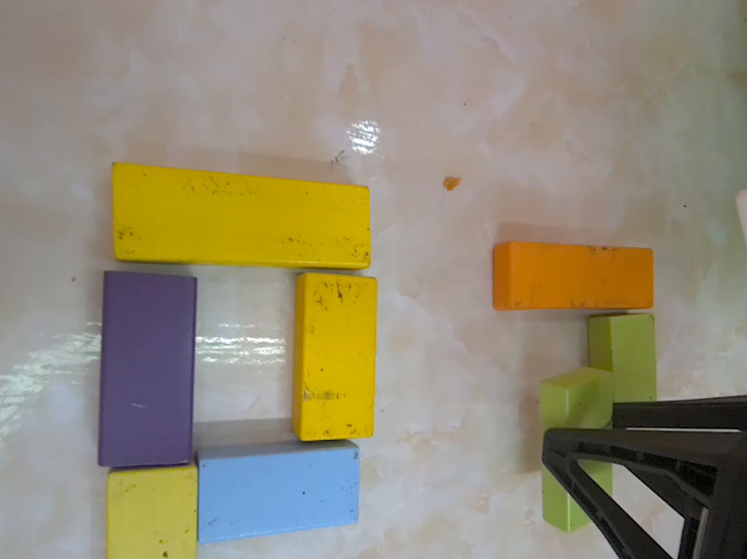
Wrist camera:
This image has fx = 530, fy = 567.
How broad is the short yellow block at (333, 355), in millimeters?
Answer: The short yellow block at (333, 355) is roughly 32 mm across.
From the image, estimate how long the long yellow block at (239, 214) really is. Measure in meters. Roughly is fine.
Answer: The length of the long yellow block at (239, 214) is about 0.09 m.
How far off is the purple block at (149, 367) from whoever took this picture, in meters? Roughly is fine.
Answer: The camera sees the purple block at (149, 367) at a depth of 0.18 m.
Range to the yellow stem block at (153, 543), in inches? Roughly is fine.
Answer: The yellow stem block at (153, 543) has a depth from the camera of 7 in.
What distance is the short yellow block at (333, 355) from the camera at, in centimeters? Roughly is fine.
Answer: Along the camera's viewing axis, the short yellow block at (333, 355) is 20 cm out.
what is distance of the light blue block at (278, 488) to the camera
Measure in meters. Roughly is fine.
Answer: Looking through the camera, the light blue block at (278, 488) is about 0.19 m away.
